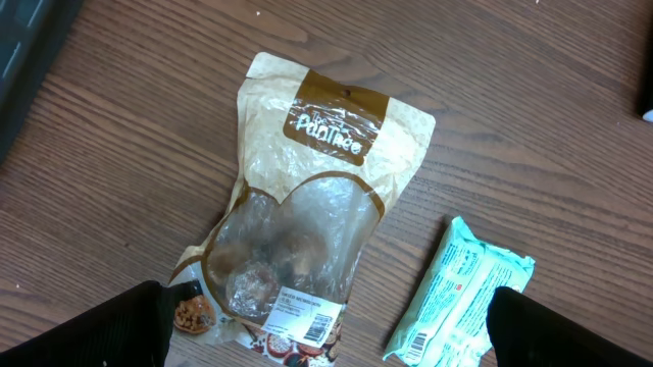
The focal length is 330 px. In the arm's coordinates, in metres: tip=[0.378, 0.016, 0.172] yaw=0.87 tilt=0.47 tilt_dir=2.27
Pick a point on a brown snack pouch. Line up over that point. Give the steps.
Brown snack pouch: at (305, 194)
Where the gripper would land: (308, 232)
Gap right in the picture: about -0.003 m
Gap up in the picture: about 0.028 m
Picture right, in the arm's axes = (cos(yaw), sin(yaw)) = (cos(0.87), sin(0.87)) = (0.645, 0.764)
Picture up, in the arm's axes = (-sin(yaw), cos(yaw)) = (-0.764, 0.645)
Move = gap right * picture right + gap up * picture up = -0.003 * (0.645, 0.764) + 0.028 * (-0.764, 0.645) = (-0.023, 0.016) m
New position = tip + move = (0.378, 0.016) + (-0.023, 0.016) = (0.355, 0.032) m
Distance to move = sqrt((-0.023)^2 + 0.016^2) = 0.028 m
Already lined up (within 0.02 m)? 0.028 >= 0.02, so no
